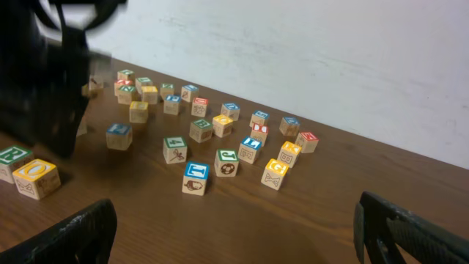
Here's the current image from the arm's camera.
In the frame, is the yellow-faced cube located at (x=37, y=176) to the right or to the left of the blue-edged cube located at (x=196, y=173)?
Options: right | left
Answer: left
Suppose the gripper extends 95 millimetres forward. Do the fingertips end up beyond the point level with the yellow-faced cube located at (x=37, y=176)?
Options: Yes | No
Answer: No
